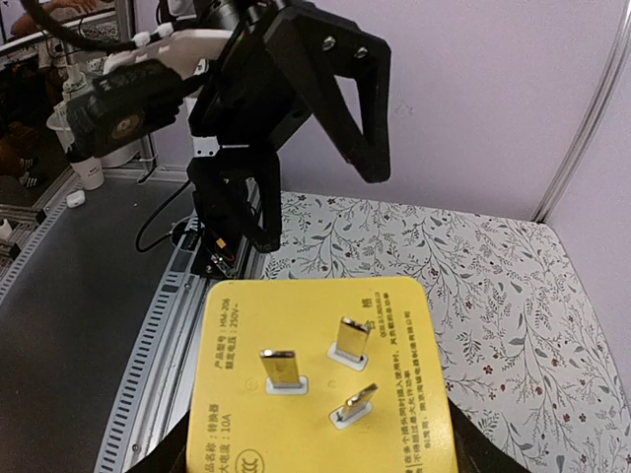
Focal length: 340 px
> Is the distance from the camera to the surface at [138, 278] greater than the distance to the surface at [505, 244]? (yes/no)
No.
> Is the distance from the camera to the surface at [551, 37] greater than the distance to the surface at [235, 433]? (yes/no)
Yes.
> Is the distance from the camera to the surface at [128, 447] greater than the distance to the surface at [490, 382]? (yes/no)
No.
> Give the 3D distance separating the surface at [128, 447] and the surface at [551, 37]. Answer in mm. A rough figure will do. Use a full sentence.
As the crow flies, the surface at [128, 447] to the surface at [551, 37] is 994 millimeters.
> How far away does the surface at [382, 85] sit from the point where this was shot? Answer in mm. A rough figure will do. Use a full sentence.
The surface at [382, 85] lies at roughly 149 millimeters from the camera.
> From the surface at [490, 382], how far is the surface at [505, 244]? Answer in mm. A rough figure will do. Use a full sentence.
Going straight from the surface at [490, 382] to the surface at [505, 244] covers 346 millimeters.
